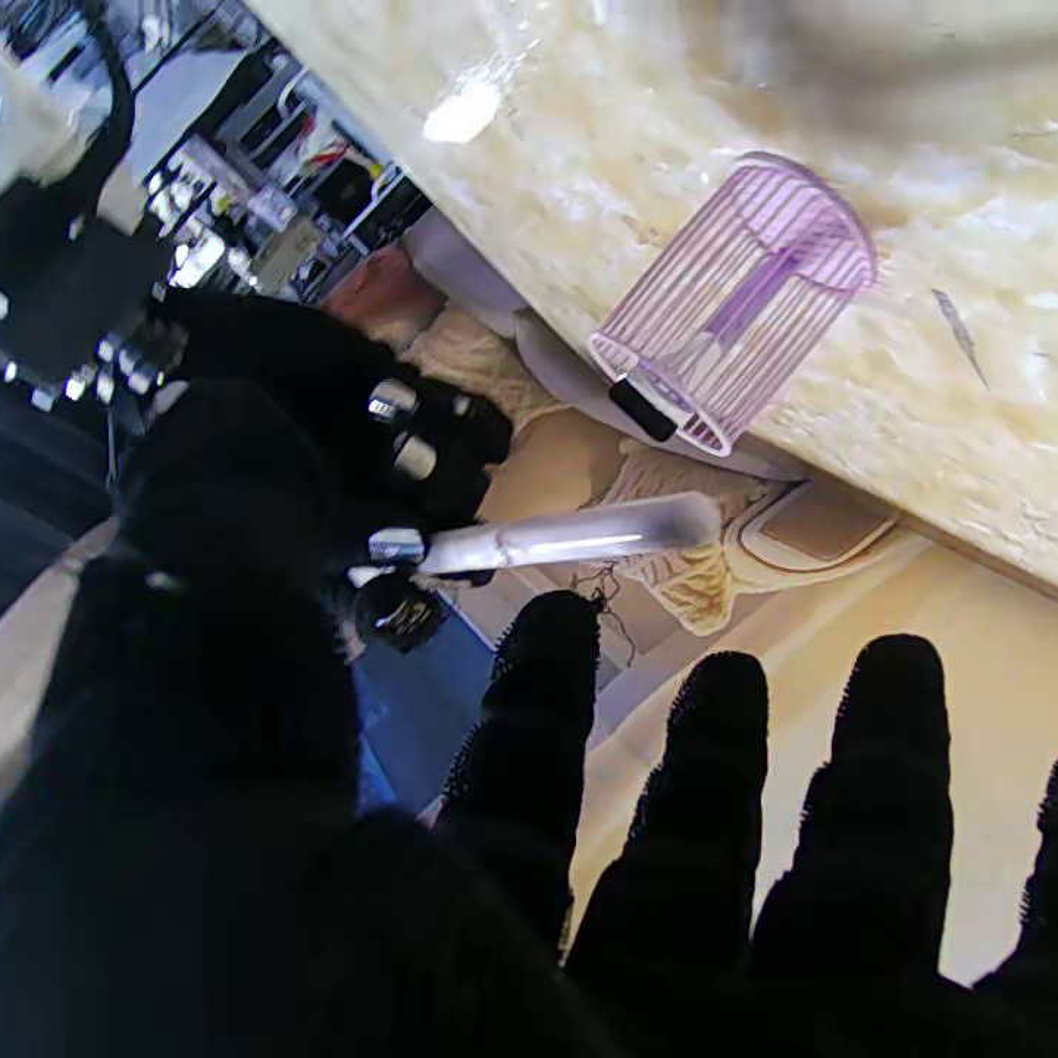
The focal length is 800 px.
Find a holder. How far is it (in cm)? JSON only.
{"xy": [738, 303], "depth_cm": 34.4}
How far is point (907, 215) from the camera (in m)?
0.293
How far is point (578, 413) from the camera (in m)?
0.878
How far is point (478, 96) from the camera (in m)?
0.485
